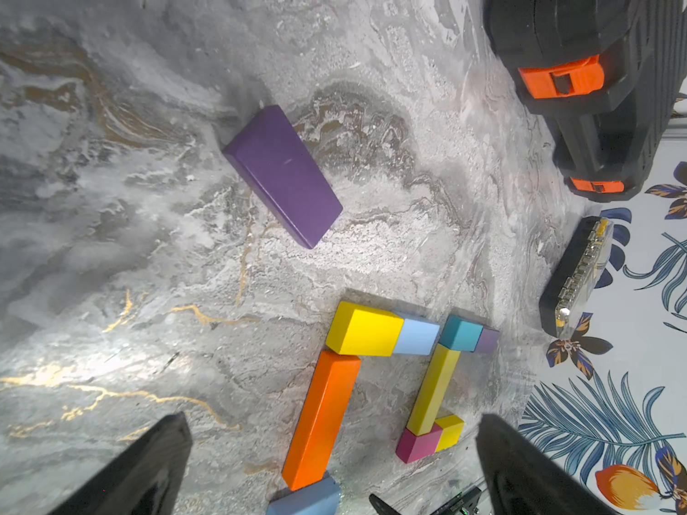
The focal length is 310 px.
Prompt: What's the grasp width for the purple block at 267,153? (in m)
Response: About 0.030 meters, judging by the image.

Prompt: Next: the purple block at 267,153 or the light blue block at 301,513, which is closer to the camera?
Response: The purple block is nearer the lens.

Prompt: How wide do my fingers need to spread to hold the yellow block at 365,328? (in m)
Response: I'd say 0.032 meters.

